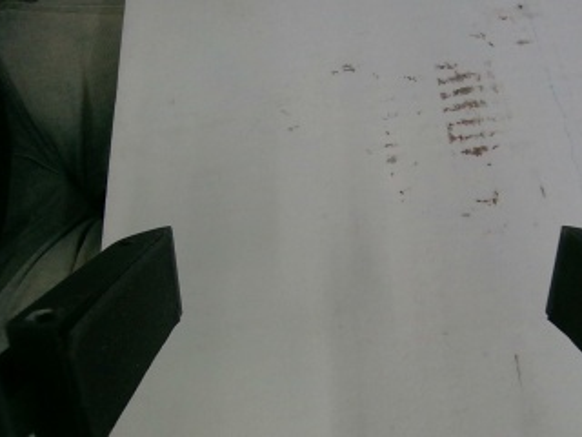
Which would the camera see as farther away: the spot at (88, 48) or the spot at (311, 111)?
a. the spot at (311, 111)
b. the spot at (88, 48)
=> b. the spot at (88, 48)
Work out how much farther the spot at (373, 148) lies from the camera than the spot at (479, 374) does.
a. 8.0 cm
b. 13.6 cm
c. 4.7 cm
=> c. 4.7 cm
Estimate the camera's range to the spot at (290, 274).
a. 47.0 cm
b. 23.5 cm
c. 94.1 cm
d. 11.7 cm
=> b. 23.5 cm
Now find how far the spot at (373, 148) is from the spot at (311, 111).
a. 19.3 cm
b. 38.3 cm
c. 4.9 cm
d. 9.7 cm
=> c. 4.9 cm
